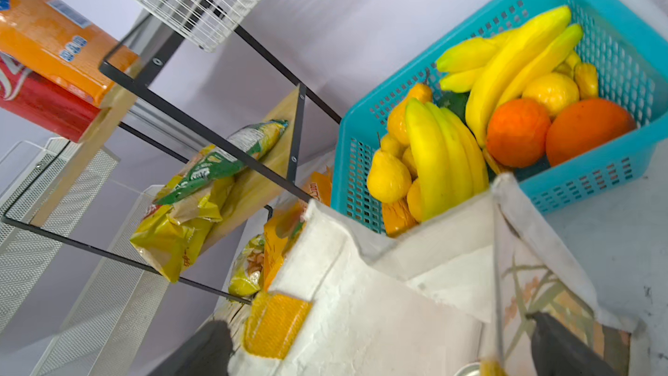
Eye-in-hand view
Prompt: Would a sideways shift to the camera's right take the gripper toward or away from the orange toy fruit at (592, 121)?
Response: toward

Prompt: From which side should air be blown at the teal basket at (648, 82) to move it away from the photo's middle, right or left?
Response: left

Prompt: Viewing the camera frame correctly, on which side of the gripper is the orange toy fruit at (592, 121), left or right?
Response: right

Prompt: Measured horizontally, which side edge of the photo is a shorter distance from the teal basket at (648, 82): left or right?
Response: right

